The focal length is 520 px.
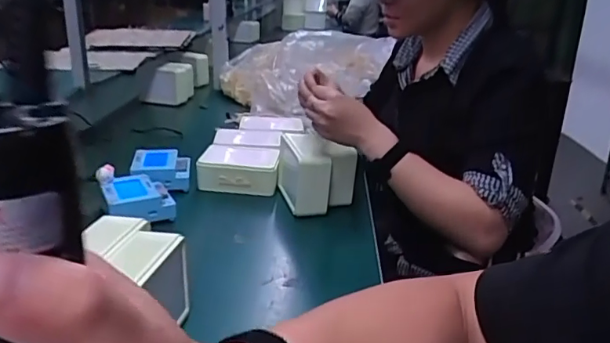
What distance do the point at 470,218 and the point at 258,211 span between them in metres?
0.333

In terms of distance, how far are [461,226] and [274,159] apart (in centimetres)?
37.7

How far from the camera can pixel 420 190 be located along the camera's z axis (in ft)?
2.438

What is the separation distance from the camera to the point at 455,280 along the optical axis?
36.8 cm

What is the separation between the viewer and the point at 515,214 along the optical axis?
2.364 ft

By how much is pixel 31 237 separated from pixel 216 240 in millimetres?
633

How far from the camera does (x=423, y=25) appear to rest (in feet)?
2.678

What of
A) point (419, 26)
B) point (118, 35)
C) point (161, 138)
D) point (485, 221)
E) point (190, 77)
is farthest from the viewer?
point (118, 35)

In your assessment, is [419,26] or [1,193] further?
[419,26]

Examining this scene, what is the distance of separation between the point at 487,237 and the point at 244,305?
0.346m

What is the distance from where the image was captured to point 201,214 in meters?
0.838

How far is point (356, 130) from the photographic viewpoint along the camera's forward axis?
2.451 feet

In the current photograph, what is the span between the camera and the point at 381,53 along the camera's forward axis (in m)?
1.511

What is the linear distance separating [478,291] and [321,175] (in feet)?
1.651

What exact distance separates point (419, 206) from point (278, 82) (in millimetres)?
682

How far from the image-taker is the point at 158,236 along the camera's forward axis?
563mm

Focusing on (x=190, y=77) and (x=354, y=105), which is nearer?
(x=354, y=105)

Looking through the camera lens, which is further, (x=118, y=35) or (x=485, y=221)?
(x=118, y=35)

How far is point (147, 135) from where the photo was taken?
125.5cm

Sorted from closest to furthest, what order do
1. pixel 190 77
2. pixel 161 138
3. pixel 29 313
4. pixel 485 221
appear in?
pixel 29 313
pixel 485 221
pixel 161 138
pixel 190 77

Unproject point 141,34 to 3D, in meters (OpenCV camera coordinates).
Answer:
(-0.811, -0.683, 2.602)

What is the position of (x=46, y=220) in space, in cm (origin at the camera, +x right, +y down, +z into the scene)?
(-7.1, 1.3, 14.4)

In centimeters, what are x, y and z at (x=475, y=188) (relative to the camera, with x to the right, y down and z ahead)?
(23.5, 2.3, 72.3)
